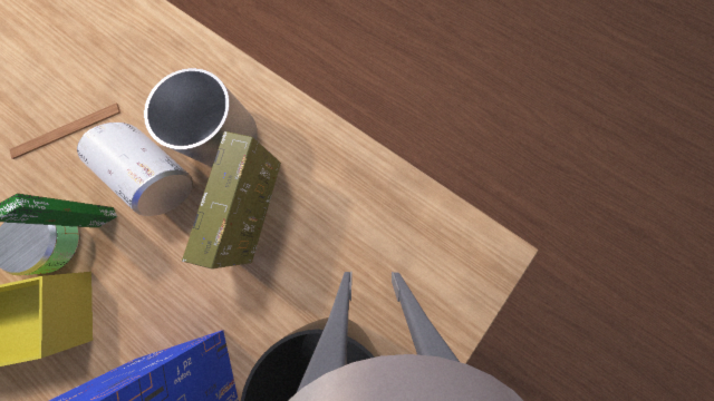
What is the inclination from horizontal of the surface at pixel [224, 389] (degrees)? 90
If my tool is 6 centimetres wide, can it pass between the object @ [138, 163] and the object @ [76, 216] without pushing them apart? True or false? false
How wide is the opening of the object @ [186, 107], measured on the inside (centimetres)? 9
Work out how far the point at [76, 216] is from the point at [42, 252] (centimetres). 7
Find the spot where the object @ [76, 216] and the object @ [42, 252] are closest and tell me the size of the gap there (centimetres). 2
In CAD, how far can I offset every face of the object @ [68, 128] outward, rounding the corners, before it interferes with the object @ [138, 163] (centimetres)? 7
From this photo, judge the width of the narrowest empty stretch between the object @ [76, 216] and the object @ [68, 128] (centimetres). 14
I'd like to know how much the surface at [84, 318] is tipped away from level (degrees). 90
